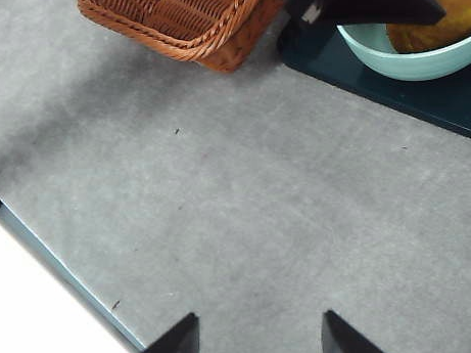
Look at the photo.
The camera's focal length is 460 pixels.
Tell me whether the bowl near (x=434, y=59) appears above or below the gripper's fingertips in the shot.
above
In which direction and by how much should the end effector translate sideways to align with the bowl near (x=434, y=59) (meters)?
0.108 m to the right
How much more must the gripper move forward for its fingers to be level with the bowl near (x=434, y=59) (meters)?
0.196 m
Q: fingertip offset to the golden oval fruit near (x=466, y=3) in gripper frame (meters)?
0.132 m to the right, then 0.092 m up, then 0.219 m forward
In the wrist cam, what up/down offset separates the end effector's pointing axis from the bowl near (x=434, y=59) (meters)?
0.059 m up
